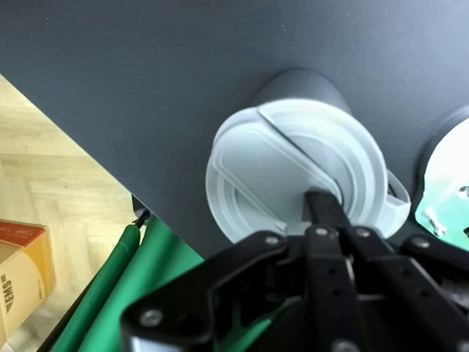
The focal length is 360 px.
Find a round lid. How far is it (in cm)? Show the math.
Location: (293, 148)
Endpoints: (206, 177), (382, 155)
Span in pixels = √((382 − 206)² + (177 − 155)²) = 177 px
Real span ≈ 8.6 cm
Depth = focal length × real span ÷ span in pixels = 360 × 8.6 ÷ 177 = 17.5 cm
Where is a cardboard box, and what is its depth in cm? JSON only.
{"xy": [0, 246], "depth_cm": 127.7}
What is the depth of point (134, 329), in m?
0.080
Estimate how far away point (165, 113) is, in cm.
41.2
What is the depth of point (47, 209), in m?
1.386
